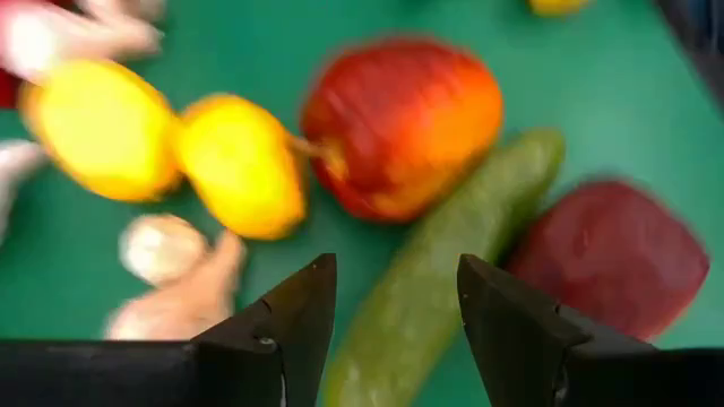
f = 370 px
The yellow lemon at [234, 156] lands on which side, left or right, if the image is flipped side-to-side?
right
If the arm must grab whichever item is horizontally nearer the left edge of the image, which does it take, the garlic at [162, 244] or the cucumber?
the garlic
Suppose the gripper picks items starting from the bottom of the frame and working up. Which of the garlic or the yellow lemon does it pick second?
the yellow lemon
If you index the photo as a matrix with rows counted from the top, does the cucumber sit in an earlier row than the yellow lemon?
no
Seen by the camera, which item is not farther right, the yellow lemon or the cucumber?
the yellow lemon
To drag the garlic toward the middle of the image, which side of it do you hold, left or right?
right
